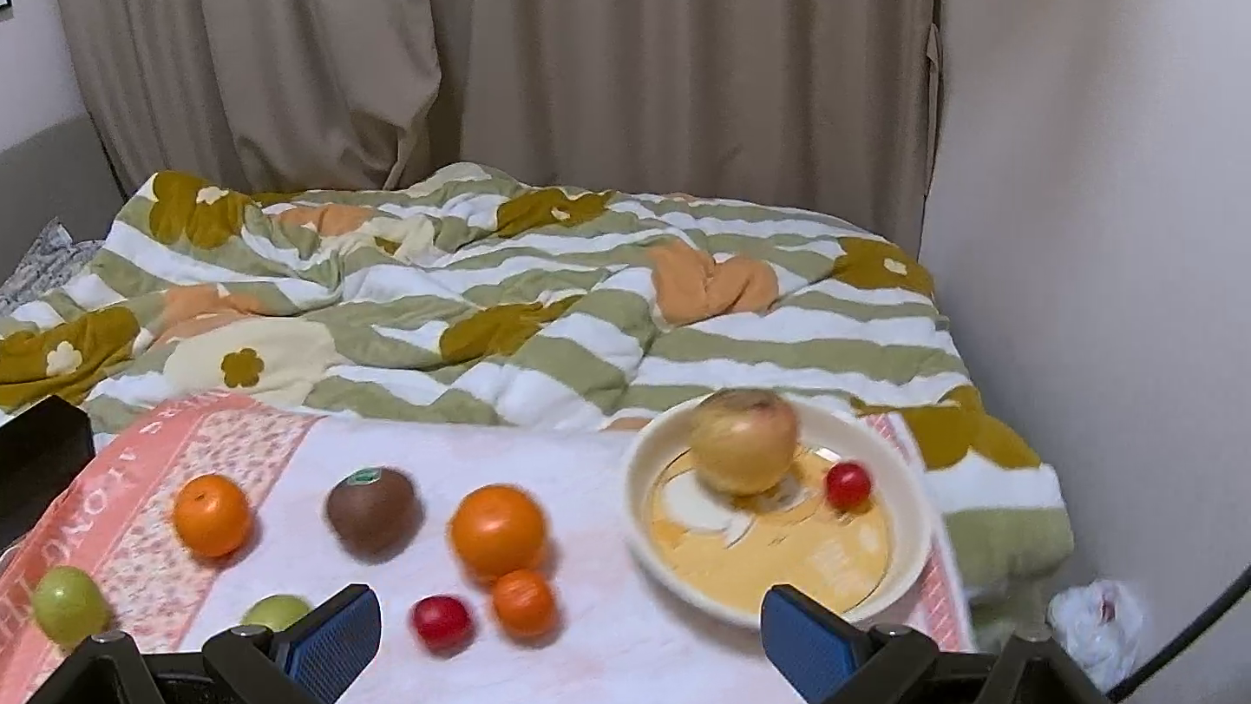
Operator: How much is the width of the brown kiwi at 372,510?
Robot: Approximately 0.062 m
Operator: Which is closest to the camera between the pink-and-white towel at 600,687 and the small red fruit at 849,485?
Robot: The pink-and-white towel
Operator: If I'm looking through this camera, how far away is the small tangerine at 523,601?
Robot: Approximately 0.338 m
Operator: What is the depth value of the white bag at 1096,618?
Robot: Approximately 0.577 m
